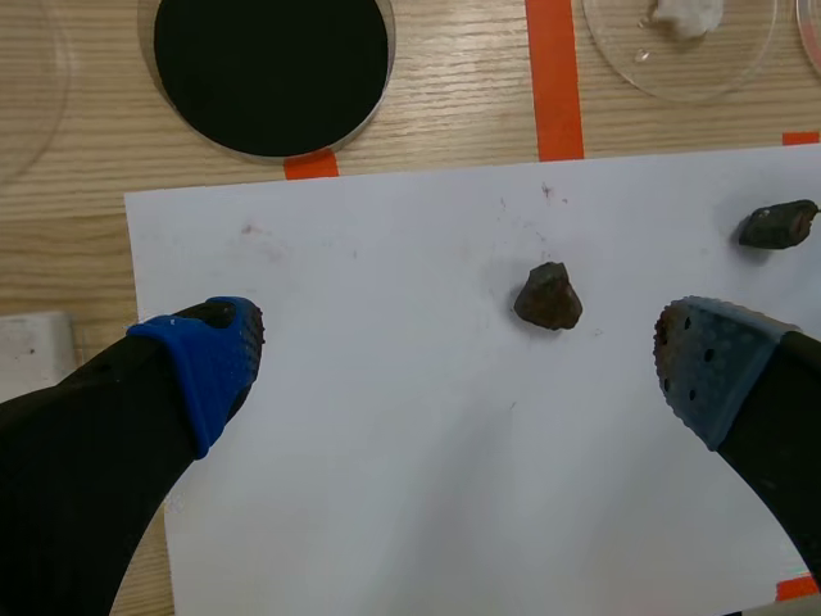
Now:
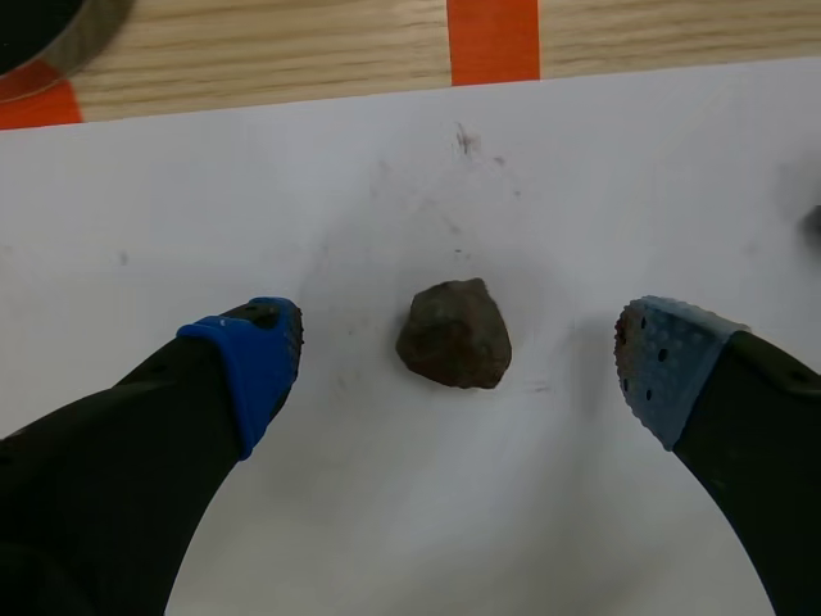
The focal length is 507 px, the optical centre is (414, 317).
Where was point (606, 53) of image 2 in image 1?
[616, 146]
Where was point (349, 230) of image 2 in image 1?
[483, 239]
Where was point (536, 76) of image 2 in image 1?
[582, 157]
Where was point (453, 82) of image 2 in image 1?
[539, 160]
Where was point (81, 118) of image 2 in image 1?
[338, 174]
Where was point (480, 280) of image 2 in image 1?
[560, 266]
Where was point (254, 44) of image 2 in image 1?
[435, 137]
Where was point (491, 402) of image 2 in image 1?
[565, 345]
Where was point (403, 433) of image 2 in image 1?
[513, 366]
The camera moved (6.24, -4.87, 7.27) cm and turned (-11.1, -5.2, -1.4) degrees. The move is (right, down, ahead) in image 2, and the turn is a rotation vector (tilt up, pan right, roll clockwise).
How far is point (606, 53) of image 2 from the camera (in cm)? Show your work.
In image 1: (616, 146)
Lens distortion: small
With the camera's turn undone = (616, 146) rotated by (11.1, 5.2, 1.4) degrees = (700, 23)
Parallax in x = 700 - 606 = 94 px
Pixels from centre = 700 - 414 = 286 px
Depth = (focal length × move right - pixels from centre × move ahead) / parallax = (507 × 6.24 - 286 × 7.27) / 94 = (3163.68 - 2079.22) / 94 = 1084.46 / 94 = 11.5 cm
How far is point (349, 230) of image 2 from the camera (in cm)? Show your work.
In image 1: (483, 239)
Lens distortion: small
With the camera's turn undone = (483, 239) rotated by (11.1, 5.2, 1.4) degrees = (539, 134)
Parallax in x = 539 - 349 = 190 px
Pixels from centre = 539 - 414 = 125 px
Depth = (focal length × move right - pixels from centre × move ahead) / parallax = (507 × 6.24 - 125 × 7.27) / 190 = (3163.68 - 908.75) / 190 = 2254.93 / 190 = 11.9 cm
